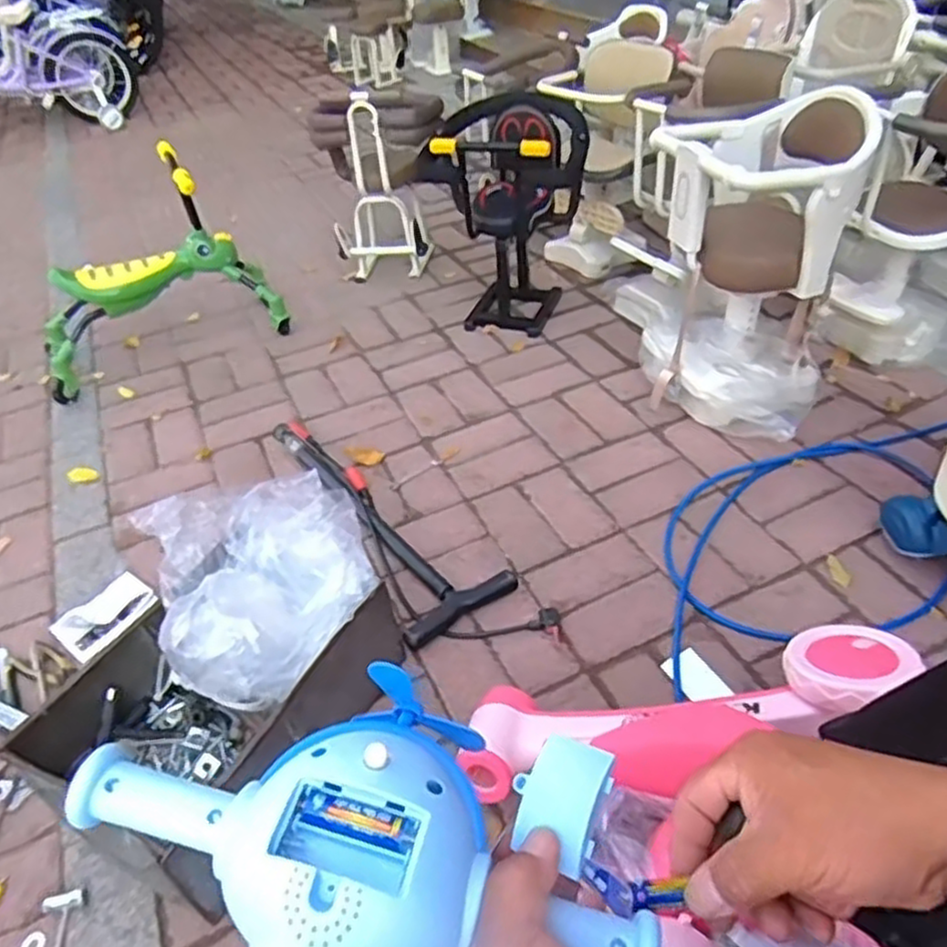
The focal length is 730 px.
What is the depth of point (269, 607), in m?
0.887
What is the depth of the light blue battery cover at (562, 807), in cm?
36.4
